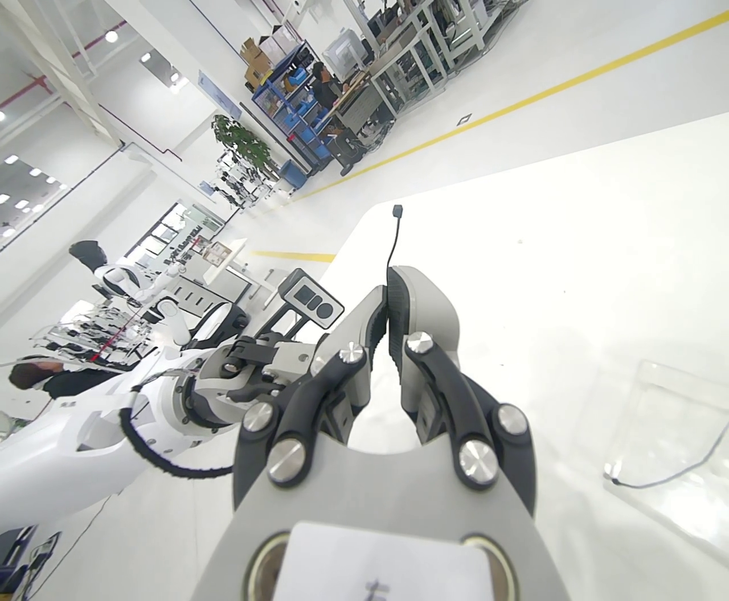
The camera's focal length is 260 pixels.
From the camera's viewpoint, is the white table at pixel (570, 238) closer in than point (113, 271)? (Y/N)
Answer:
Y
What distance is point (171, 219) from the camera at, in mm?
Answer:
Roughly 5068 millimeters.
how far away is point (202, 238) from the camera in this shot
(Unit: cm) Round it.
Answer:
Its depth is about 514 centimeters.
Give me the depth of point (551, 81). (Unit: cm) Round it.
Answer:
I'd estimate 182 centimeters.
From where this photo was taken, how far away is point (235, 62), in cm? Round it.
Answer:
About 367 centimeters from the camera.
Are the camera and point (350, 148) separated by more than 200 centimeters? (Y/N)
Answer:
Y
